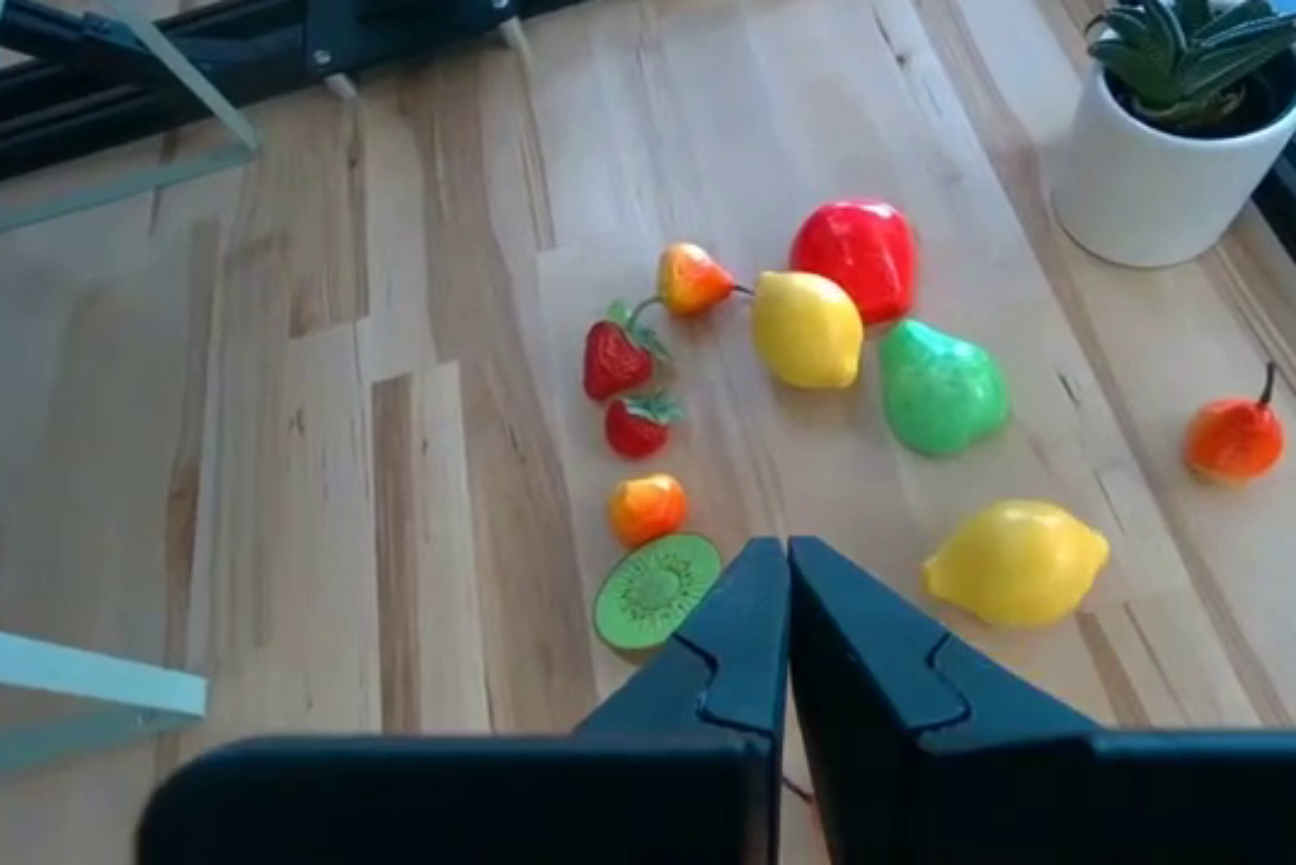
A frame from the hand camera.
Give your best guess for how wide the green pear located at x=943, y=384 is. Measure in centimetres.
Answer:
4.8
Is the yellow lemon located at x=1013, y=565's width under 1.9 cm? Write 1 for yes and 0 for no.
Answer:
0
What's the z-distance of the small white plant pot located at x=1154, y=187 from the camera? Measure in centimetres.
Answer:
29.1
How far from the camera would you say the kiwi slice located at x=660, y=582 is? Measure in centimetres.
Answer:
28.0
